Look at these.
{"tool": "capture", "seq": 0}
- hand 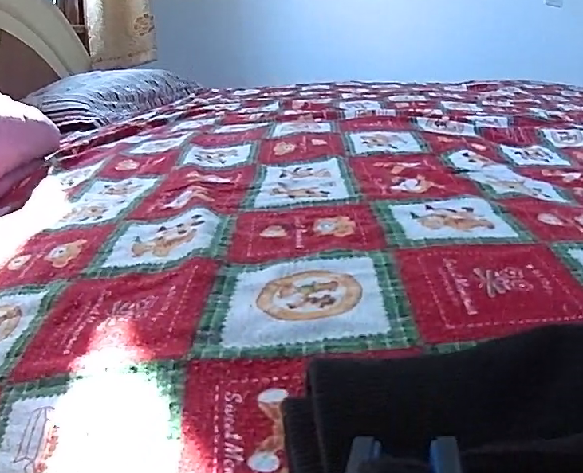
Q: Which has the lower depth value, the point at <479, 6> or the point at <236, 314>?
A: the point at <236, 314>
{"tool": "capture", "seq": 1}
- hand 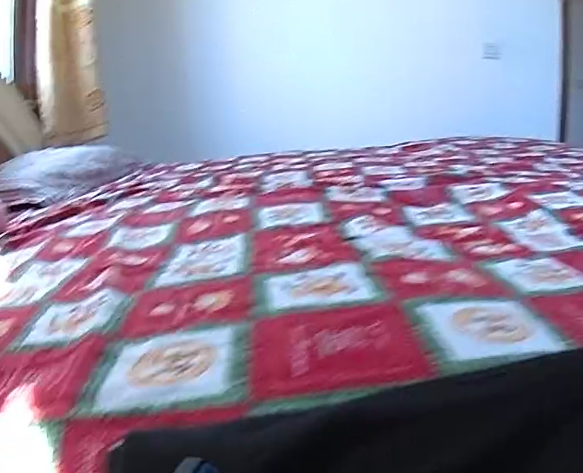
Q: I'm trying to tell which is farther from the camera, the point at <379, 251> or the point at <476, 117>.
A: the point at <476, 117>
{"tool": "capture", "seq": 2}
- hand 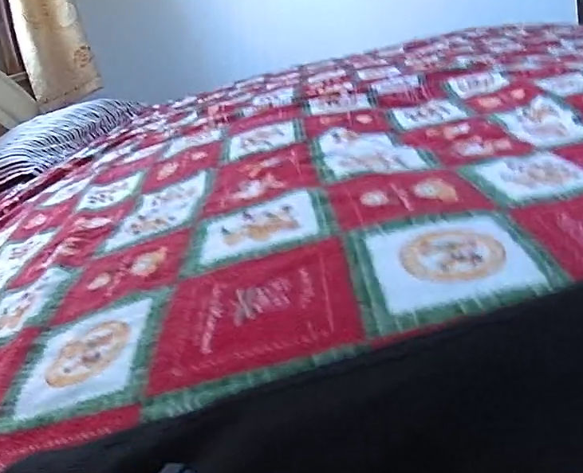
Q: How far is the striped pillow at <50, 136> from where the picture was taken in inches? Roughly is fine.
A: around 43 inches
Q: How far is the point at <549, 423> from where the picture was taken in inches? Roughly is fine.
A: around 5 inches
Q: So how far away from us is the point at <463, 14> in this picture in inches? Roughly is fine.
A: around 86 inches
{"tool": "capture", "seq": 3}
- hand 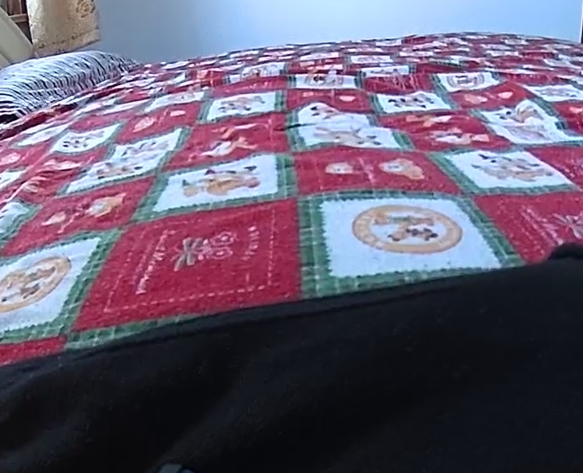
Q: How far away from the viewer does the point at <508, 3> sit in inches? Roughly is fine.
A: around 84 inches
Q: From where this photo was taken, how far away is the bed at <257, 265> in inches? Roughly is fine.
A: around 8 inches
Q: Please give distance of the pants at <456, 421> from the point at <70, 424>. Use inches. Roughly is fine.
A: around 4 inches
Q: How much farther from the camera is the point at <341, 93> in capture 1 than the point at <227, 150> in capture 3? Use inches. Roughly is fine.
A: 79 inches
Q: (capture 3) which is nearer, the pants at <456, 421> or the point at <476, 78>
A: the pants at <456, 421>
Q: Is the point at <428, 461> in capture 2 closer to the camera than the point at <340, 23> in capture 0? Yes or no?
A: yes
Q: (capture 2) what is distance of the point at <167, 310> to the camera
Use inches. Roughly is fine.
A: around 10 inches
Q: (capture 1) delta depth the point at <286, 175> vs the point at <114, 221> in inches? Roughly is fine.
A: around 11 inches
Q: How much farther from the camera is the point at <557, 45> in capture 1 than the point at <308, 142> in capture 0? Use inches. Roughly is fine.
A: 70 inches
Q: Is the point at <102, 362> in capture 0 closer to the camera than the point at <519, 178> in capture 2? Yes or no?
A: yes
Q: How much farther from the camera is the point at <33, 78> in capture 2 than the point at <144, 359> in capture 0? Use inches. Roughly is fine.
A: 53 inches
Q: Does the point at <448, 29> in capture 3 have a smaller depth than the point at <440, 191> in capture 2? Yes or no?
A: no
